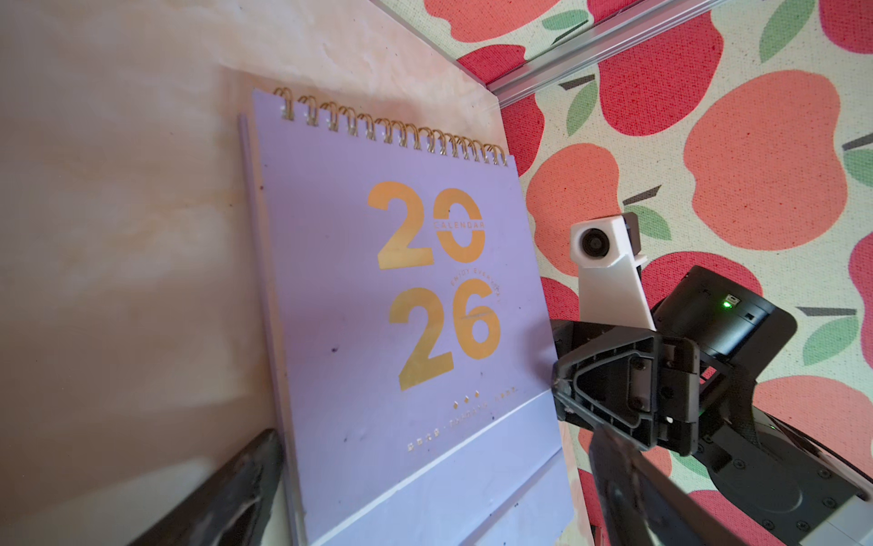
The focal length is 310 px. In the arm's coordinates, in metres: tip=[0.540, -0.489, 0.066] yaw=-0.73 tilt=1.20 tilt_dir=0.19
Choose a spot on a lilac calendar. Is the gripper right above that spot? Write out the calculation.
Lilac calendar: pixel (413, 347)
Going straight down, the gripper lands at: (382, 435)
Error right in the picture ≈ 0.011 m
Error up in the picture ≈ 0.028 m
Picture right, in the arm's axes = (cos(yaw), sin(yaw)) = (cos(-0.73), sin(-0.73)) = (0.745, -0.667)
Picture up, in the arm's axes = (-sin(yaw), cos(yaw)) = (0.667, 0.745)
Move = error right × picture right + error up × picture up = 0.011 × (0.745, -0.667) + 0.028 × (0.667, 0.745) = (0.027, 0.014) m
Target = tip + move = (0.540, -0.489) + (0.027, 0.014) = (0.567, -0.475) m
Distance to move = √(0.027² + 0.014²) = 0.030 m
Lined up (within 0.02 m)? 0.030 ≥ 0.02, so no
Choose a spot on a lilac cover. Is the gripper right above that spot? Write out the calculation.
Lilac cover: pixel (359, 419)
Going straight down, the gripper lands at: (382, 435)
Error right in the picture ≈ -0.008 m
Error up in the picture ≈ 0.005 m
Picture right, in the arm's axes = (cos(yaw), sin(yaw)) = (cos(-0.73), sin(-0.73)) = (0.745, -0.667)
Picture up, in the arm's axes = (-sin(yaw), cos(yaw)) = (0.667, 0.745)
Move = error right × picture right + error up × picture up = -0.008 × (0.745, -0.667) + 0.005 × (0.667, 0.745) = (-0.003, 0.009) m
Target = tip + move = (0.540, -0.489) + (-0.003, 0.009) = (0.537, -0.480) m
Distance to move = √((-0.003)² + 0.009²) = 0.009 m
Lined up (within 0.02 m)? 0.009 < 0.02, so yes
